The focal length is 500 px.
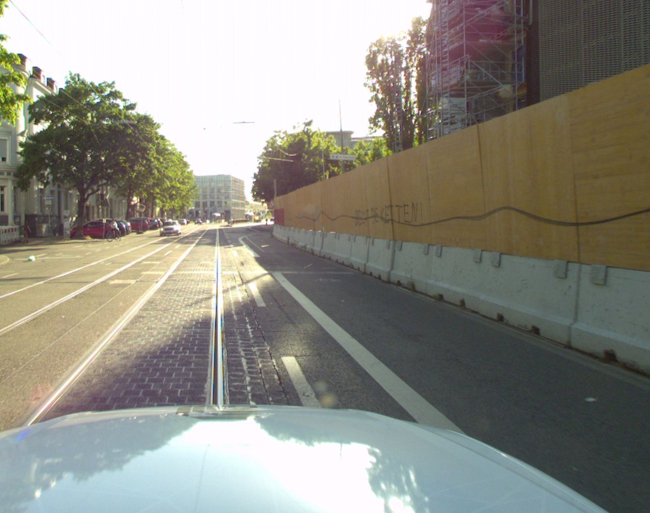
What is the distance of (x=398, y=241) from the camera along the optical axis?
40.7 feet

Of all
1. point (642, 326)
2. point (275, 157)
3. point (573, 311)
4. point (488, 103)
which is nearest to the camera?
point (642, 326)

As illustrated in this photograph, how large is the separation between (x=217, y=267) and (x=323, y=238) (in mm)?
6270

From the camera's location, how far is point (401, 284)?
11.9m

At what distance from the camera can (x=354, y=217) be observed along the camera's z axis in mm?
16268

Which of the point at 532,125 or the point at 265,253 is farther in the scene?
the point at 265,253

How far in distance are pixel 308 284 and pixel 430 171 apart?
3525 millimetres

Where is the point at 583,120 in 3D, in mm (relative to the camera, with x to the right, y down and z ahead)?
(2836, -1571, 6447)

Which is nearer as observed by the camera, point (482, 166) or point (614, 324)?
point (614, 324)

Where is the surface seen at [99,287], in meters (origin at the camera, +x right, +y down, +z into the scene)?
(-4.93, 0.70, 10.14)

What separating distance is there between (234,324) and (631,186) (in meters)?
4.80

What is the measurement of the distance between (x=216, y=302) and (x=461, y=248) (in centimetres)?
443

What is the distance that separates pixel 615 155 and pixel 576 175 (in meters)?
0.59

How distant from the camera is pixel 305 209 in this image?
23963 mm

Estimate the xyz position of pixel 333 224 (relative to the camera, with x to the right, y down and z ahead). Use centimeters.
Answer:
(12, -123, 1929)

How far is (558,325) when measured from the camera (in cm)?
700

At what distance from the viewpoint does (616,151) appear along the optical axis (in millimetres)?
6076

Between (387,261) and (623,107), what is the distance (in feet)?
24.3

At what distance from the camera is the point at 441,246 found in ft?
33.7

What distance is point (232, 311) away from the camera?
7901mm

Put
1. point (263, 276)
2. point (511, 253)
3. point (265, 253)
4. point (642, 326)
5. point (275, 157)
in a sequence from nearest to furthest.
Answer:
point (642, 326)
point (511, 253)
point (263, 276)
point (265, 253)
point (275, 157)

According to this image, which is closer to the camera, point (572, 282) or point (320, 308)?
point (572, 282)

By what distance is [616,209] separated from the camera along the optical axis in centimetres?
621
